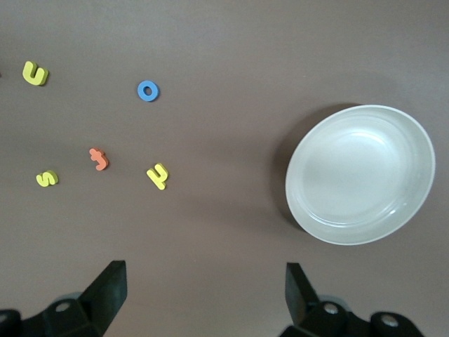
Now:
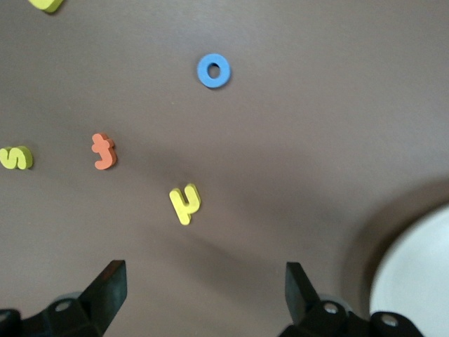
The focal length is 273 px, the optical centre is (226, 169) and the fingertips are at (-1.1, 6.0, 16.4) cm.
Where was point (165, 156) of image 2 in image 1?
[137, 151]
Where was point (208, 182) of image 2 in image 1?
[168, 158]
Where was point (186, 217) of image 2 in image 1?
[161, 184]
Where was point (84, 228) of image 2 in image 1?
[102, 212]
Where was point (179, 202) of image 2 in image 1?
[154, 176]
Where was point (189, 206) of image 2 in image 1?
[161, 177]
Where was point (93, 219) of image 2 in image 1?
[106, 204]
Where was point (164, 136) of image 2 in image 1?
[132, 138]
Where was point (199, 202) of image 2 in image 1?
[166, 172]
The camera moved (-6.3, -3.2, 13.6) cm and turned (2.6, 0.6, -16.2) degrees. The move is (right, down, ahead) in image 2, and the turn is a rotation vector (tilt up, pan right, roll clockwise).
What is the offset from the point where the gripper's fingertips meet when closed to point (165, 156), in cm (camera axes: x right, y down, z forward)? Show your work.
In image 1: (137, 151)
Lens distortion: small
Without the rotation = (137, 151) rotated by (-2.6, -0.6, 16.2) degrees = (141, 139)
Parallax in x = 141 - 165 = -24 px
Pixels from centre = 141 - 226 = -85 px
Depth = (focal length · move right - pixels from centre · move ahead) / parallax = (273 · (-6.3) - (-85) · 13.6) / (-24) = (-1719.9 - (-1156)) / (-24) = -563.9 / (-24) = 23.5 cm
Right of the camera = (x - centre x) · depth / focal length = (165 - 226) · 23.5 / 273 = -5.3 cm
Down from the camera = (y - centre y) · depth / focal length = (156 - 169) · 23.5 / 273 = -1.1 cm
From the fingertips = (right, down, depth) - fingertips = (-5.3, -1.1, 23.5) - (-1.1, 6.0, 16.4) = (-4.2, -7.1, 7.1) cm
Between the fingers? no
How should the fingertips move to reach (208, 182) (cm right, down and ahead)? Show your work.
In image 1: (168, 158)
Lens distortion: small
Without the rotation = (168, 158) rotated by (-2.6, -0.6, 16.2) degrees = (169, 154)
Parallax in x = 169 - 208 = -39 px
Pixels from centre = 169 - 226 = -57 px
Depth = (focal length · move right - pixels from centre · move ahead) / parallax = (273 · (-6.3) - (-57) · 13.6) / (-39) = (-1719.9 - (-775.2)) / (-39) = -944.7 / (-39) = 24.2 cm
Right of the camera = (x - centre x) · depth / focal length = (208 - 226) · 24.2 / 273 = -1.6 cm
Down from the camera = (y - centre y) · depth / focal length = (182 - 169) · 24.2 / 273 = 1.2 cm
From the fingertips = (right, down, depth) - fingertips = (-1.6, 1.2, 24.2) - (-1.1, 6.0, 16.4) = (-0.5, -4.8, 7.8) cm
Between the fingers? no
